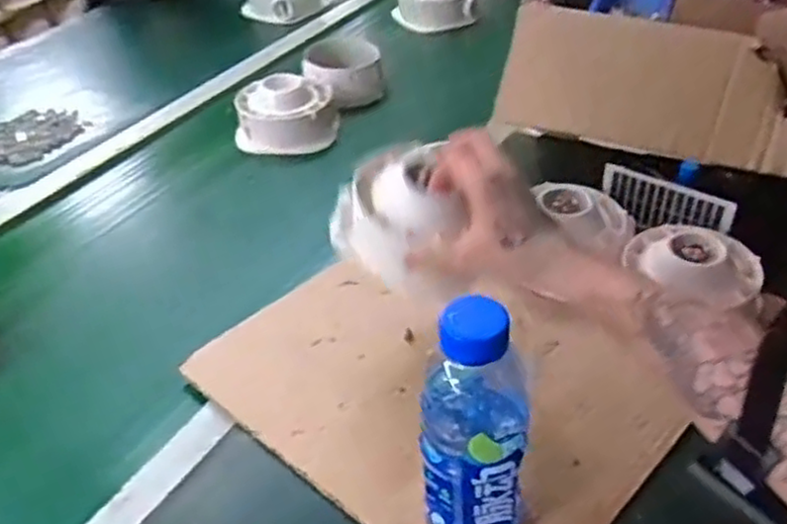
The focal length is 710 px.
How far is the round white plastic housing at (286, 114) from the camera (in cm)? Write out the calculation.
Endpoints: (236, 113), (339, 113)
True size ≈ 14.0 cm
Size in pixels = 339 - 236 = 103 px
Distance from the camera = focal length × true size / size in pixels = 710 × 14.0 / 103 = 96.5 cm
